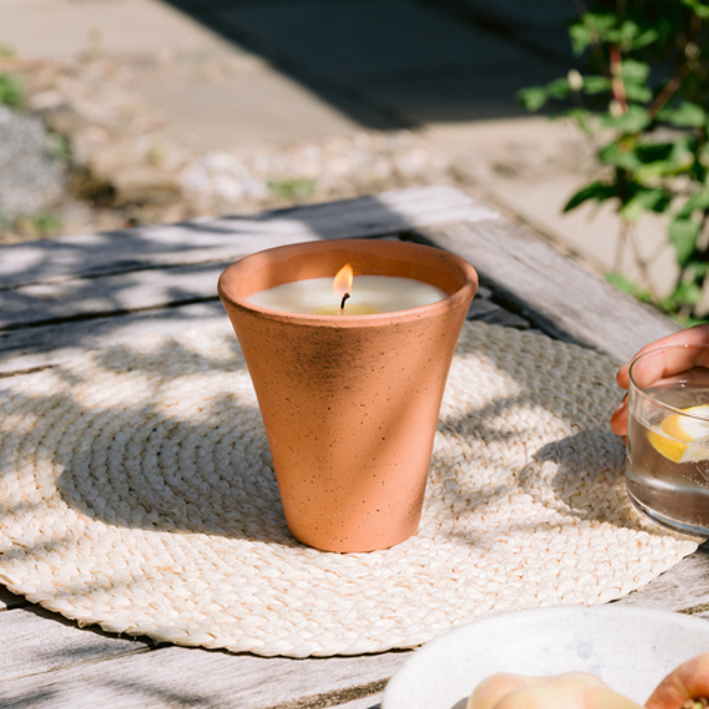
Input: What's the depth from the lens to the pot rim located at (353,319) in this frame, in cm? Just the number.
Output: 58.2
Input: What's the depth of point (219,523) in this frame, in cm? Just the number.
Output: 65.4
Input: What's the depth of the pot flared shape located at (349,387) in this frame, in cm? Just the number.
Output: 60.5
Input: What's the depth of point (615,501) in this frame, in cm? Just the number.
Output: 65.9
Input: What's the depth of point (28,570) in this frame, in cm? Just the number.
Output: 61.8
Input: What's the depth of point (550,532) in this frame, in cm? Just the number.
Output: 64.2
